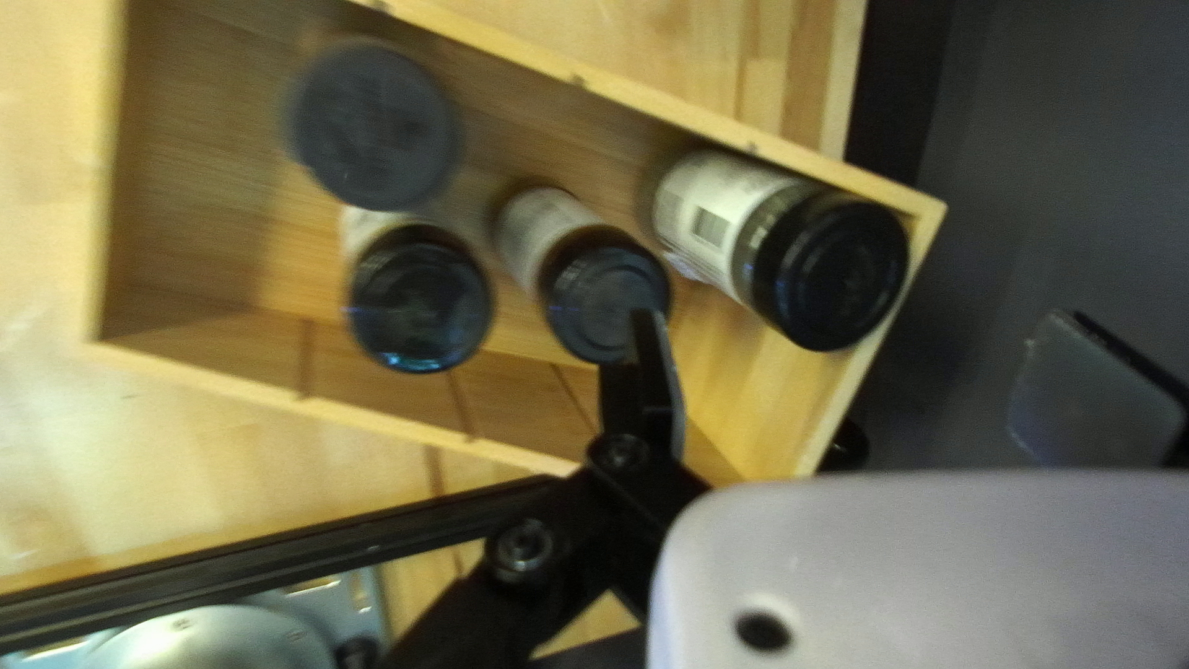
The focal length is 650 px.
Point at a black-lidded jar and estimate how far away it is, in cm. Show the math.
Location: (418, 303)
Edges: (349, 292), (487, 283)
Size in the image = √((487 − 349)² + (292 − 283)²) = 138 px
True size ≈ 4.0 cm
Distance from the camera = focal length × true size / size in the image = 650 × 4.0 / 138 = 18.8 cm
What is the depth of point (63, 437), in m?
0.289
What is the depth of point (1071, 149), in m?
0.403
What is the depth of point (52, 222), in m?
0.254
